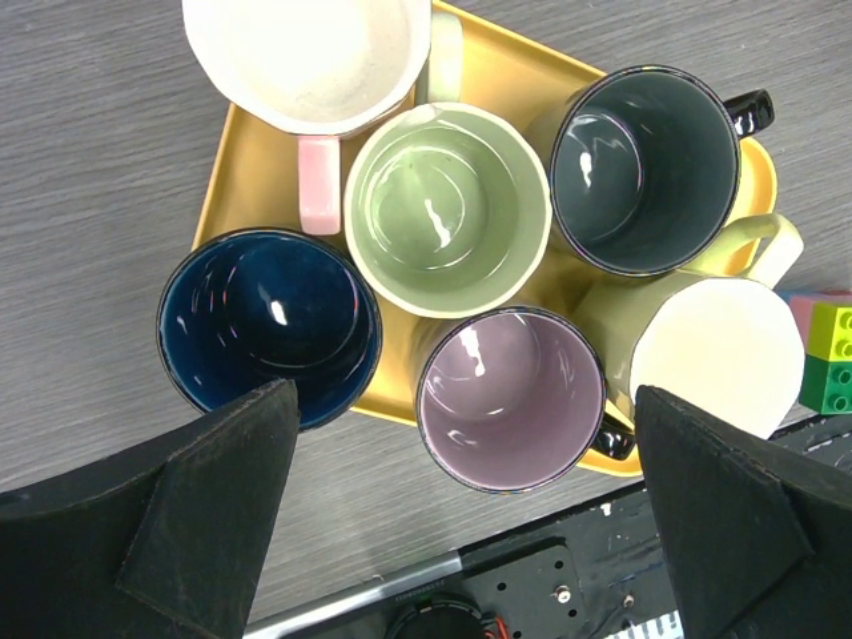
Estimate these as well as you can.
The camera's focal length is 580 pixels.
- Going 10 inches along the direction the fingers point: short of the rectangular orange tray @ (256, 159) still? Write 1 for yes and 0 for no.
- 0
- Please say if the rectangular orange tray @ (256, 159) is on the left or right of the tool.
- left
